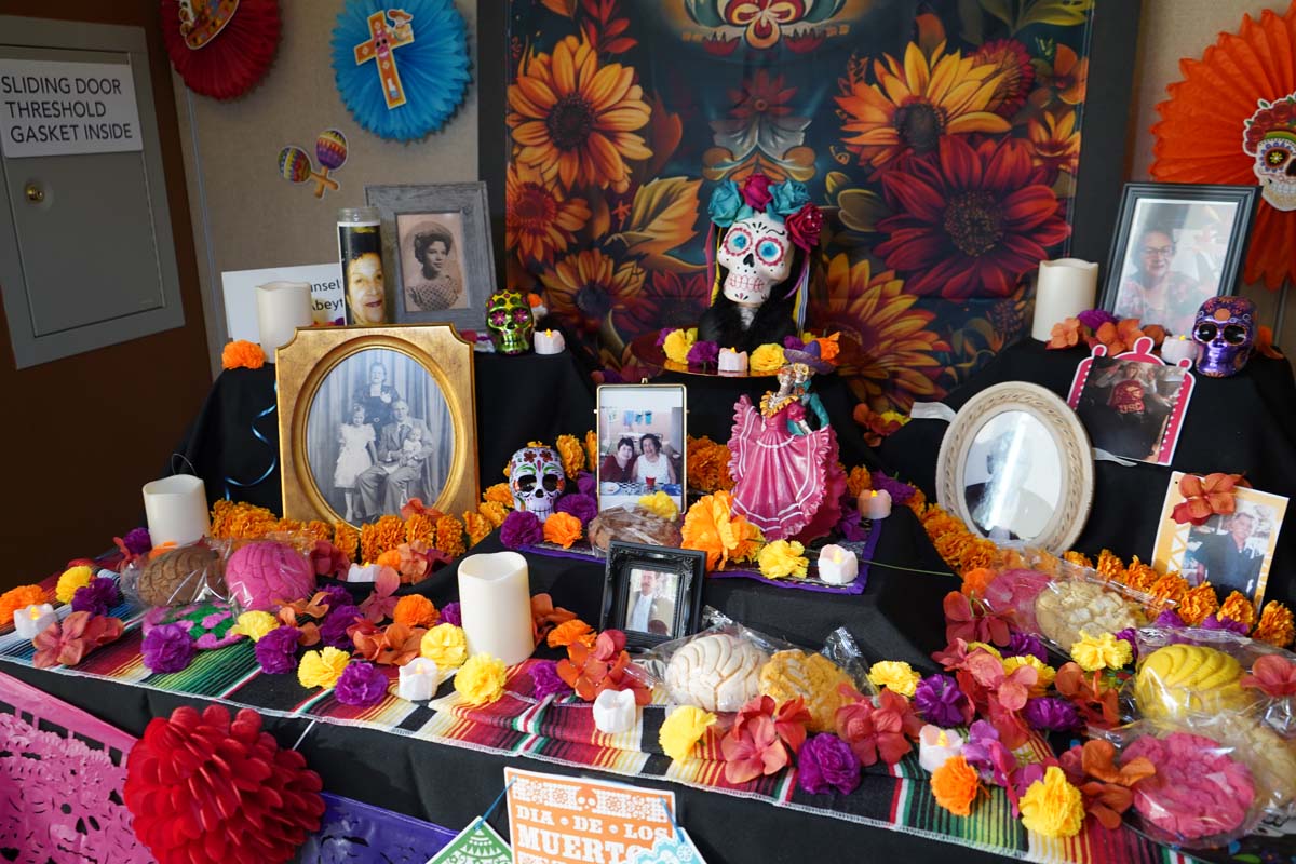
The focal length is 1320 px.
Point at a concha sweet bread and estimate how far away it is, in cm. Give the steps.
Location: (1082, 611)
Edges: (1036, 611), (1138, 611)
Span in the image = 1138 - 1036 = 102 px
Actual span ≈ 12.5 cm
Distance = focal length · actual span / span in the image = 1320 · 12.5 / 102 = 161.8 cm
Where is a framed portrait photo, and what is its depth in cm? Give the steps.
Location: (376, 421)
Edges: (280, 453), (472, 390)
Span in the image = √((472 - 280)² + (453 - 390)²) = 202 px
Actual span ≈ 29.0 cm
Distance = focal length · actual span / span in the image = 1320 · 29.0 / 202 = 189.5 cm
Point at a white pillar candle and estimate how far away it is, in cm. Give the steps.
Location: (497, 605)
Edges: (487, 553), (507, 664)
Span in the image = √((507 - 487)² + (664 - 553)²) = 113 px
Actual span ≈ 13.6 cm
Distance = focal length · actual span / span in the image = 1320 · 13.6 / 113 = 158.9 cm
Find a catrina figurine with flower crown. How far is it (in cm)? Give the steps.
Location: (759, 261)
Edges: (744, 350), (769, 177)
Span in the image = √((769 - 744)² + (350 - 177)²) = 175 px
Actual span ≈ 25.3 cm
Distance = focal length · actual span / span in the image = 1320 · 25.3 / 175 = 190.8 cm
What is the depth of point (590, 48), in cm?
212.9
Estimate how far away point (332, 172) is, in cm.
244.9
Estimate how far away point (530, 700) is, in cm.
153.9
